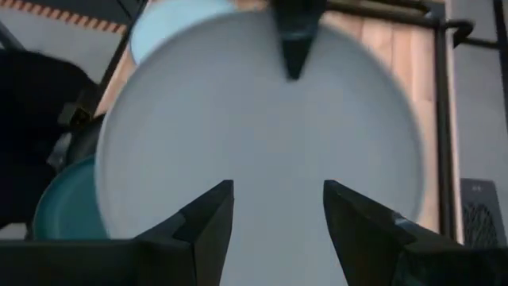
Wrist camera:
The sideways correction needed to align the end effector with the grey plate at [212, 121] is 4.8 cm left.
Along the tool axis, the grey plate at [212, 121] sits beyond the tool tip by 12.2 cm.
